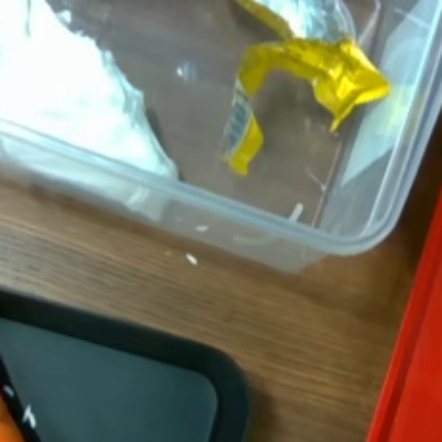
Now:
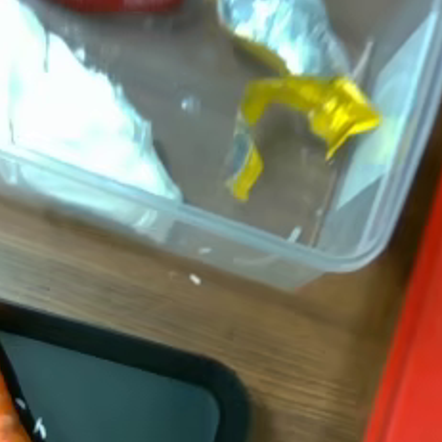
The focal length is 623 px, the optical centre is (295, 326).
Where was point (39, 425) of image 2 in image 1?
[28, 414]
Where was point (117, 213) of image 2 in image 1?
[107, 189]
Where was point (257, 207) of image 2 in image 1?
[257, 181]
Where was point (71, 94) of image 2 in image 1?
[56, 60]
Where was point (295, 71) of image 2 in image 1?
[298, 35]
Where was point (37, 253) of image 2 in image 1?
[24, 232]
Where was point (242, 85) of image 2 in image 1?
[241, 50]
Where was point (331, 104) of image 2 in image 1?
[337, 71]
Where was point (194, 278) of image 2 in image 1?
[190, 257]
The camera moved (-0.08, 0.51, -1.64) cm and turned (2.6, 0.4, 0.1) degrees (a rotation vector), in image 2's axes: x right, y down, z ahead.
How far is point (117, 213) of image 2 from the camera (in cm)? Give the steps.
Same point in image 1: (107, 189)
Lens distortion: small
Without the rotation = (107, 189) rotated by (-2.6, -0.4, -0.1) degrees = (104, 218)
Shift in x = 104 - 117 = -13 px
Pixels from centre = 104 - 295 = -191 px
Depth = (focal length * move right - pixels from centre * move ahead) / shift = (623 * (-0.08) - (-191) * (-1.64)) / (-13) = (-49.84 - 313.24) / (-13) = -363.08 / (-13) = 27.9 cm
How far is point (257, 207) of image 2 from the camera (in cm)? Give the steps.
Same point in image 1: (257, 181)
Lens distortion: small
Without the rotation = (257, 181) rotated by (-2.6, -0.4, -0.1) degrees = (253, 211)
Shift in x = 253 - 257 = -4 px, too small to triangulate
Depth by eye: about 32.4 cm
